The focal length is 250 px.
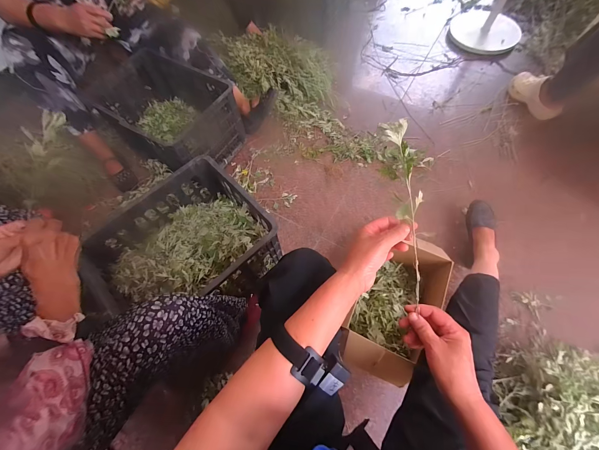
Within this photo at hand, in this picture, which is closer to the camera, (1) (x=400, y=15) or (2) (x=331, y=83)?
(2) (x=331, y=83)

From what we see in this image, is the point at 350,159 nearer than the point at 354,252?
No

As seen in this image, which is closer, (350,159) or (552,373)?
(552,373)

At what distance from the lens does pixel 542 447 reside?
0.58 meters

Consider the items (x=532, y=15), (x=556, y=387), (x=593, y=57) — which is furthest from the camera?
(x=532, y=15)

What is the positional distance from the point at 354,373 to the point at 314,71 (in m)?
1.16

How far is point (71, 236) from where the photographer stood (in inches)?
15.87

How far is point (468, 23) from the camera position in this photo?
130.4 cm

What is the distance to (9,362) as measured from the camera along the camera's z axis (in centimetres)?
45.7

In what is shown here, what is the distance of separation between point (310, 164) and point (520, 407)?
3.151ft

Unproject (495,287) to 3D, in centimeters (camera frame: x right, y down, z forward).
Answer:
(51.0, 16.4, 65.7)

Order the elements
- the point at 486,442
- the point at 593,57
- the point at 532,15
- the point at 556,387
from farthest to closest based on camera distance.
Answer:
1. the point at 532,15
2. the point at 593,57
3. the point at 556,387
4. the point at 486,442

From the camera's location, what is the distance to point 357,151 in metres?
1.04

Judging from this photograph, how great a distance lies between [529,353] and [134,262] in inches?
43.99

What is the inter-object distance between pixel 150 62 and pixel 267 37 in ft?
1.67

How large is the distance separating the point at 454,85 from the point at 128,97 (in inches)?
55.93

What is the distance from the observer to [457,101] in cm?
114.4

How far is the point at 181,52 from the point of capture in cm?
97.2

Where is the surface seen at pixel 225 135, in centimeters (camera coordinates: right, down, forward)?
(-28.7, -34.9, 97.9)

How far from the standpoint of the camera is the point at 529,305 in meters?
0.79

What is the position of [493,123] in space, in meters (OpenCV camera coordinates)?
(0.813, -0.426, 1.056)

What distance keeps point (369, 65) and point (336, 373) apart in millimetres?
1398

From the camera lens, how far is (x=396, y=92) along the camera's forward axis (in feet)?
3.83
